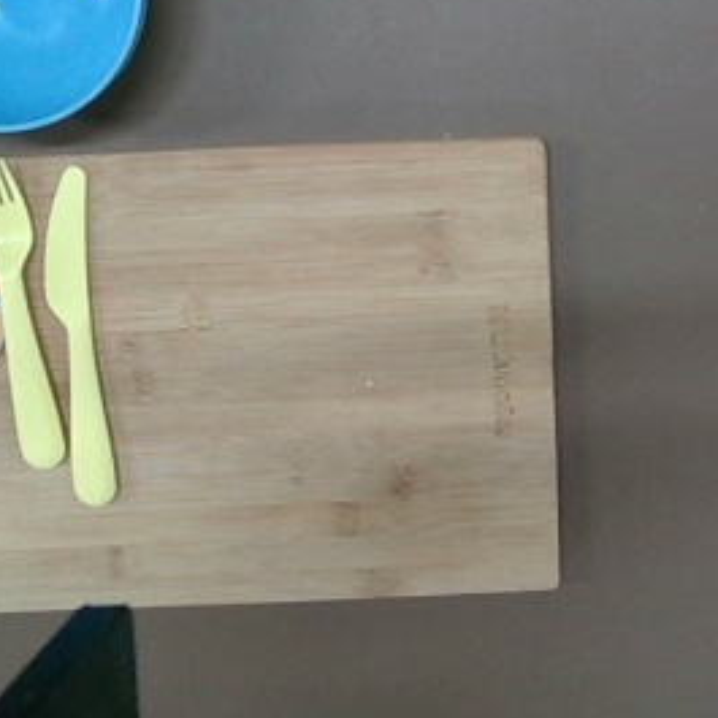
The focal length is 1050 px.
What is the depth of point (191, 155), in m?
0.523
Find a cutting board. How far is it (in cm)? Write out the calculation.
Position in the image: (326, 315)
Edges: (227, 151), (242, 603)
Span in the image = √((242 − 227)² + (603 − 151)²) = 452 px
Physical span ≈ 23.7 cm
Distance = focal length × physical span / span in the image = 1050 × 23.7 / 452 = 55.1 cm
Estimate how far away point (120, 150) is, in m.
0.534
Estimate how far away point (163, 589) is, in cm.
54.9
